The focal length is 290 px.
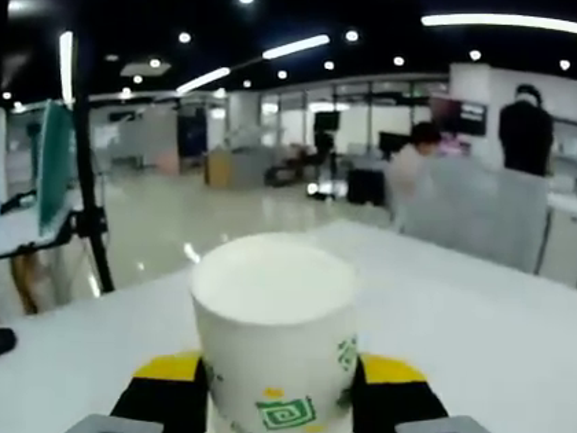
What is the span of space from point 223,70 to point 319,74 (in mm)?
1946

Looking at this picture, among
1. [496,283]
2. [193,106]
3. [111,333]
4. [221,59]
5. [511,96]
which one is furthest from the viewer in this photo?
[193,106]

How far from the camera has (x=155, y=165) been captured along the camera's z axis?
5.61 m

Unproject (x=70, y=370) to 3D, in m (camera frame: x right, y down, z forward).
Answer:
(-0.314, 0.221, 0.290)

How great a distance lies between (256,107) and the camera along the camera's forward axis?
222.78 inches

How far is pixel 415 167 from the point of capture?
6.173ft

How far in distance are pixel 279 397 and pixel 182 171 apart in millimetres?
6225

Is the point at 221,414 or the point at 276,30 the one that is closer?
the point at 221,414

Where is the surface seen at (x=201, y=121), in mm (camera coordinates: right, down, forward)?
(-1774, -1966, 5598)

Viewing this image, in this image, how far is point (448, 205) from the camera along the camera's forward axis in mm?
794

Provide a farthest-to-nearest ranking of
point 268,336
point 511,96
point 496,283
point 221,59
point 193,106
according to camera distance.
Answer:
point 193,106 > point 221,59 > point 511,96 > point 496,283 > point 268,336

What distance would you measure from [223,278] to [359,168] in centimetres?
446.5

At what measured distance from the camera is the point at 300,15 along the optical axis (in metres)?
3.34

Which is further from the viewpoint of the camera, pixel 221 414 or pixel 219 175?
pixel 219 175

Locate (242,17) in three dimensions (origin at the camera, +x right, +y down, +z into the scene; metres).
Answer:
(-0.598, -2.753, 3.299)

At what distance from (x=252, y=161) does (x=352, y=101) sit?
90.57 inches

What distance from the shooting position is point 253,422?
0.08 metres

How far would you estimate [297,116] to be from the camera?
559.4 centimetres

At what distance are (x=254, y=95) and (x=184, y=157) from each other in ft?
6.34

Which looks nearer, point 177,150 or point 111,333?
point 111,333

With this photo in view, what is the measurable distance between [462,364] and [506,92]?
4.85 meters

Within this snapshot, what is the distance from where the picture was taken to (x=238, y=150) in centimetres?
550.7

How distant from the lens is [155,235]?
10.497ft
